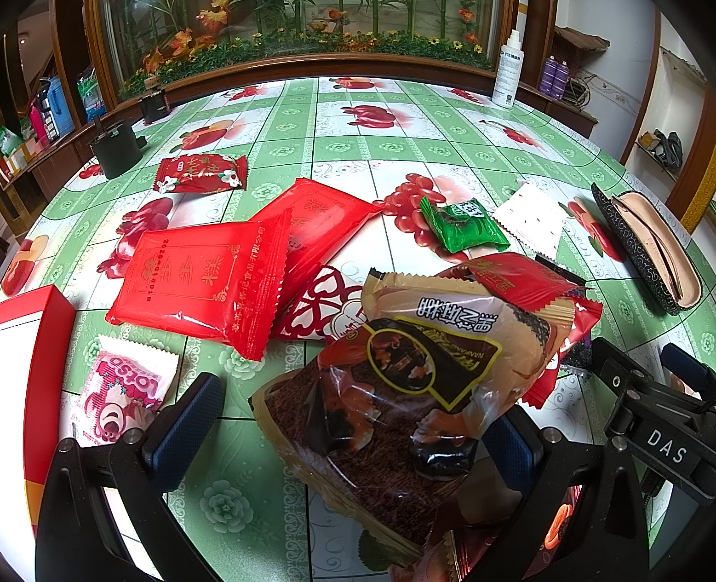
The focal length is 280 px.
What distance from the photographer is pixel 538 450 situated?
0.060m

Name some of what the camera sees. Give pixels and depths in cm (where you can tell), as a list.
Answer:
- white spray bottle (508, 69)
- black pot (117, 147)
- white packet (533, 221): 16.9 cm
- green packet (462, 223): 15.1 cm
- small red packet (200, 174): 17.1 cm
- pink Lotso packet (119, 398): 7.7 cm

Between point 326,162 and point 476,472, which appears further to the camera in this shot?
point 326,162

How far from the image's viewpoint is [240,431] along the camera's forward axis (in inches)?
3.81

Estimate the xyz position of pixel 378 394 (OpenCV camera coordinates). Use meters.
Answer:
(0.005, 0.027, 0.070)

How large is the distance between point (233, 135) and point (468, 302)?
30.5cm

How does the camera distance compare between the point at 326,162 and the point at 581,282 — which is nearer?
the point at 581,282

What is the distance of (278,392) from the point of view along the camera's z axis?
0.080 metres

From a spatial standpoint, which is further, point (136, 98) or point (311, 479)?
point (136, 98)

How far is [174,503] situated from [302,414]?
79 mm

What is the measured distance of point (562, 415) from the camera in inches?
4.02

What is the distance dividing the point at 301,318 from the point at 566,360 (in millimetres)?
137

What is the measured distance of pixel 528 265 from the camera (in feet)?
0.338

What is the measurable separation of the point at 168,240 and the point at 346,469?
0.132 m

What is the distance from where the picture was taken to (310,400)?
7.3 centimetres

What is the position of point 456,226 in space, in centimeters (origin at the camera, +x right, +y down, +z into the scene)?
(5.5, -3.6, 15.0)

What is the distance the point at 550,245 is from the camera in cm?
16.4

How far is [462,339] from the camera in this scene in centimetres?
7.5
